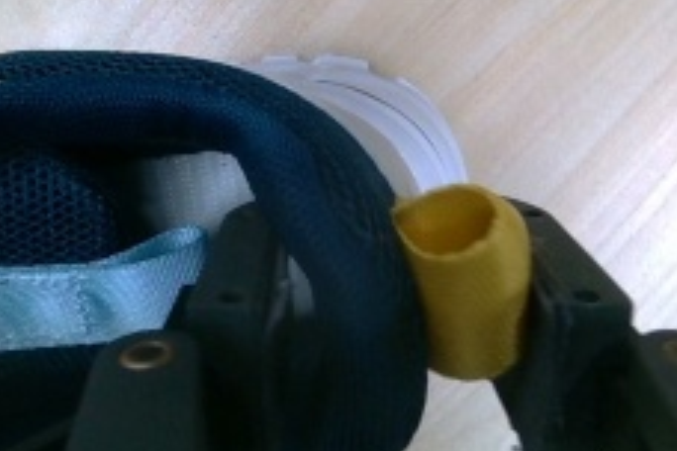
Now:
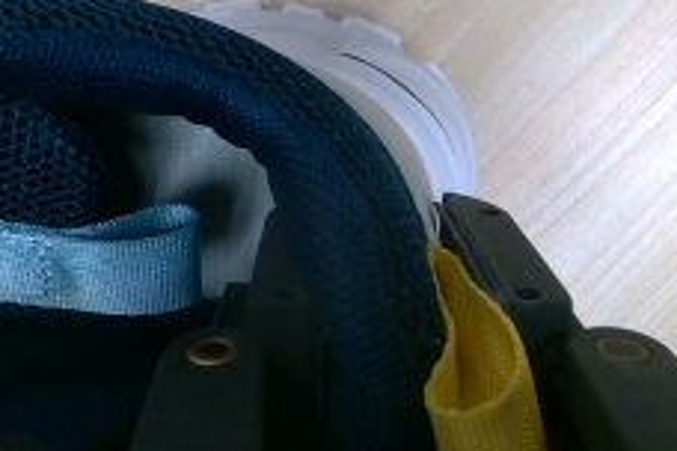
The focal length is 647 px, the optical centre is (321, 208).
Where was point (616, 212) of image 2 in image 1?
hidden
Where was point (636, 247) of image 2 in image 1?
hidden
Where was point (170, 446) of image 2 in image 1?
on the gripper
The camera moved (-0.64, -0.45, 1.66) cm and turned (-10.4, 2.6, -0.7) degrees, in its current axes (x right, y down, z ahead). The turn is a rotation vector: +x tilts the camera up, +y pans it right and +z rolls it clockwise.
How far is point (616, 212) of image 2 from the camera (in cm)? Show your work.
Match in image 1: hidden, so can't triangulate
Estimated depth ~ 18.3 cm
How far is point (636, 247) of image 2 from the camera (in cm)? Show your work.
Match in image 1: hidden, so can't triangulate
Estimated depth ~ 18.8 cm
